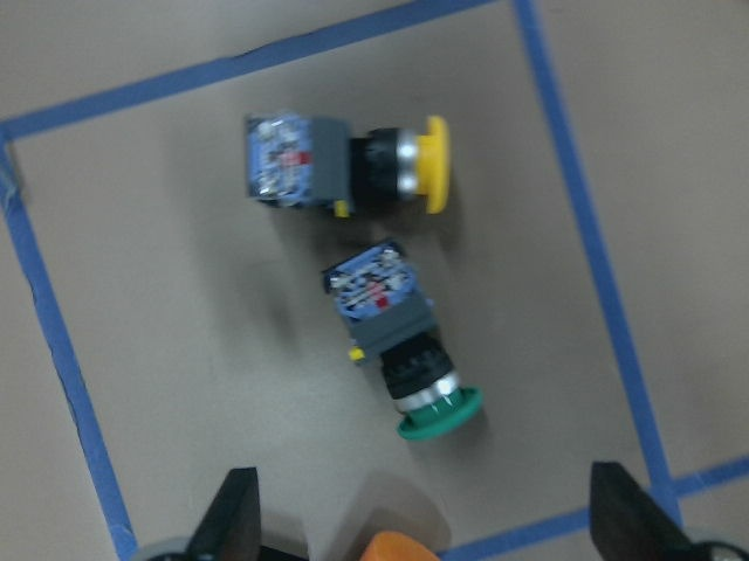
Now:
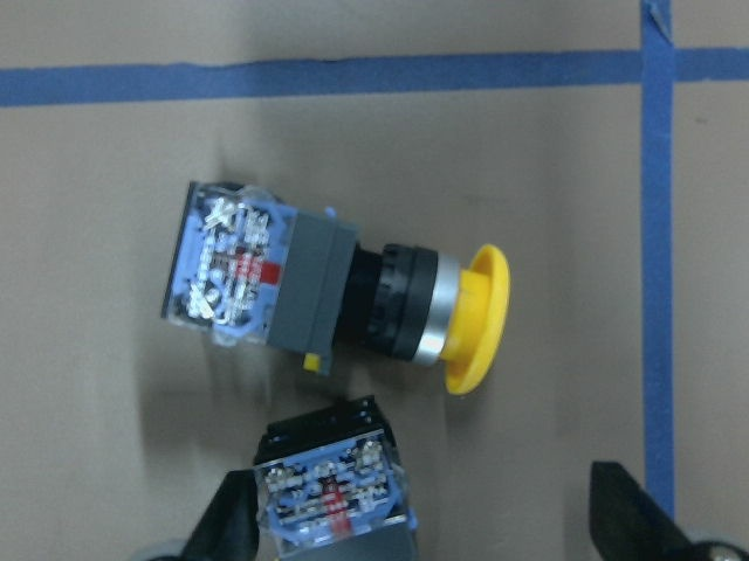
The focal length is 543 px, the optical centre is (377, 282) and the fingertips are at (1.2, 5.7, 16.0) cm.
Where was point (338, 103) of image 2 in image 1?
[319, 57]
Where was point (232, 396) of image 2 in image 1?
[301, 257]
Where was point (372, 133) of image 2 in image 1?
[345, 71]
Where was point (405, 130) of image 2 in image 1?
[364, 64]
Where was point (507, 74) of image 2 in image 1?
[419, 14]
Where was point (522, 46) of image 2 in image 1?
out of view
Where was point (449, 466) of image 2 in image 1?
[452, 281]
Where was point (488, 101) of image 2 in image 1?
[411, 33]
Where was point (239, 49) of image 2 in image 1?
[249, 40]
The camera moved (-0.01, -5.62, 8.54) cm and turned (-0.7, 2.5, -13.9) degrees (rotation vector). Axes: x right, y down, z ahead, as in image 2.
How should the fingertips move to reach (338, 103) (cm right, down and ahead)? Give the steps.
Match in image 1: (319, 57)
Lens distortion: small
Without the rotation = (319, 57) rotated by (0.7, -2.5, 13.9) degrees = (352, 38)
Disparity in y = 38 − 103 = -65 px
Pixels from centre = 38 − 282 = -244 px
Depth = (focal length × move down − pixels from centre × move ahead) ÷ disparity = (543 × (-5.62) − (-244) × 8.54) ÷ (-65) = (-3051.66 − (-2083.76)) ÷ (-65) = -967.9 ÷ (-65) = 14.9 cm
Right of the camera = (x − centre x) × depth ÷ focal length = (338 − 377) × 14.9 ÷ 543 = -1.1 cm
Down from the camera = (y − centre y) × depth ÷ focal length = (103 − 282) × 14.9 ÷ 543 = -4.9 cm
Offset = (right, down, depth) − fingertips = (-1.1, -4.9, 14.9) − (1.2, 5.7, 16.0) = (-2.3, -10.6, -1.1) cm
If I closed now, would that point be between the fingertips? no
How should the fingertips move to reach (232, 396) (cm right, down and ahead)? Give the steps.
Match in image 1: (301, 257)
Lens distortion: small
Without the rotation = (301, 257) rotated by (0.7, -2.5, 13.9) degrees = (286, 230)
Disparity in y = 230 − 396 = -166 px
Pixels from centre = 230 − 282 = -52 px
Depth = (focal length × move down − pixels from centre × move ahead) ÷ disparity = (543 × (-5.62) − (-52) × 8.54) ÷ (-166) = (-3051.66 − (-444.08)) ÷ (-166) = -2607.58 ÷ (-166) = 15.7 cm
Right of the camera = (x − centre x) × depth ÷ focal length = (232 − 377) × 15.7 ÷ 543 = -4.2 cm
Down from the camera = (y − centre y) × depth ÷ focal length = (396 − 282) × 15.7 ÷ 543 = 3.3 cm
Offset = (right, down, depth) − fingertips = (-4.2, 3.3, 15.7) − (1.2, 5.7, 16.0) = (-5.4, -2.4, -0.3) cm
If I closed now, would that point be between the fingertips? no
